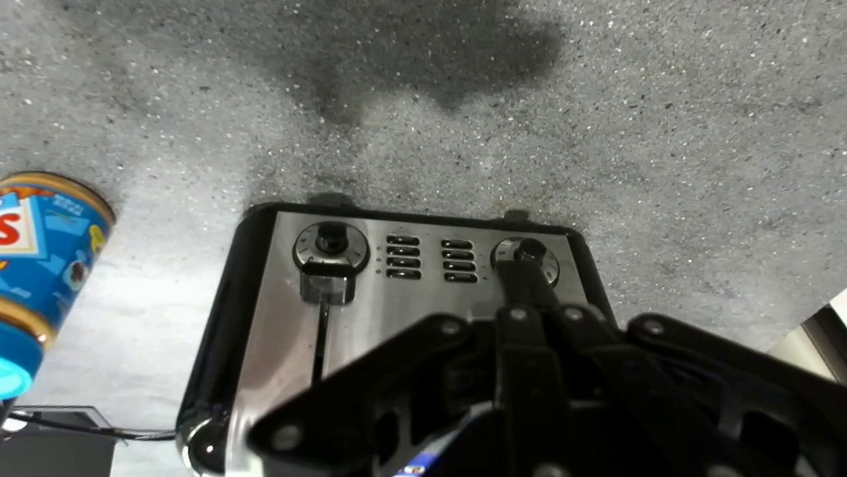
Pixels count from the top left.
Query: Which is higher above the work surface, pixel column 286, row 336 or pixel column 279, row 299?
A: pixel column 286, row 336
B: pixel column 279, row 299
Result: A: pixel column 286, row 336
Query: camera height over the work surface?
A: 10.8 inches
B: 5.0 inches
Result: A: 10.8 inches
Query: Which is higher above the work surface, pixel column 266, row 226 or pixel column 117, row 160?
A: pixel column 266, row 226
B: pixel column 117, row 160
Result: A: pixel column 266, row 226
